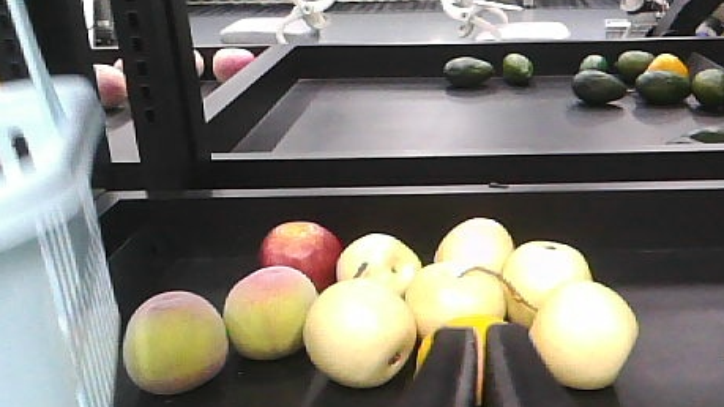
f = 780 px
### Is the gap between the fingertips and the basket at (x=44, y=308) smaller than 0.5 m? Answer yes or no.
yes

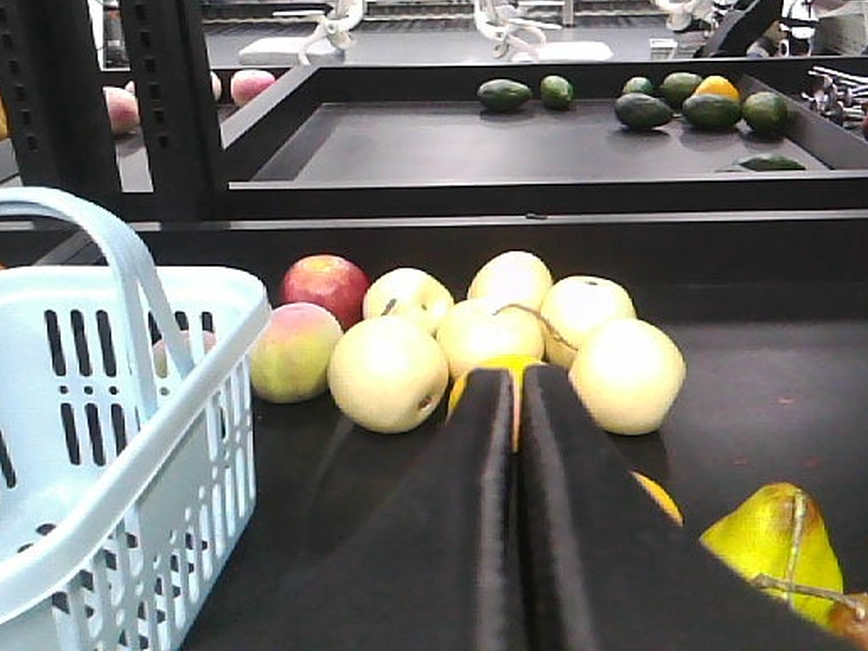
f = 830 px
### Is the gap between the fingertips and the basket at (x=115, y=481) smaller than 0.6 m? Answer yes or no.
yes

